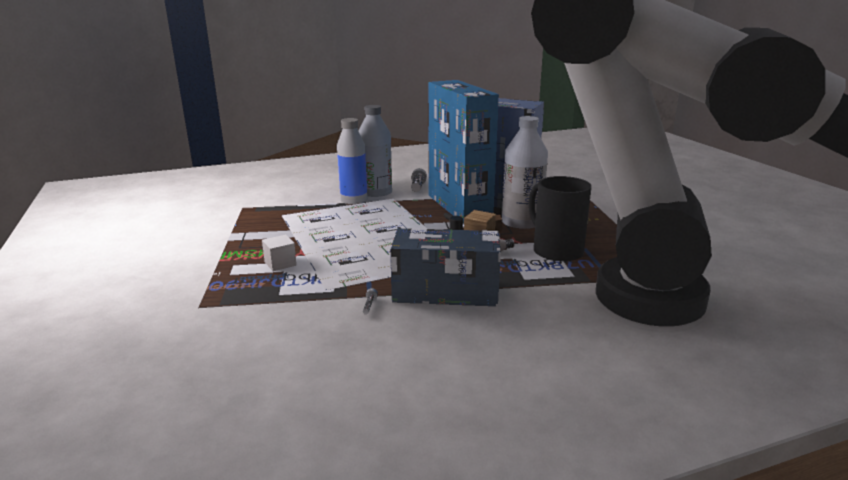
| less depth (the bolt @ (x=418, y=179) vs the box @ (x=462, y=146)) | The box. |
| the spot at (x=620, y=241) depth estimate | 69.5 cm. |
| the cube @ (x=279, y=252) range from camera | 84.7 cm. |
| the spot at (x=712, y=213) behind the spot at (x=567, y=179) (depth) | 15.0 cm. |
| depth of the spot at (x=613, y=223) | 100.8 cm. |
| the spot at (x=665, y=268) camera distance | 69.1 cm. |
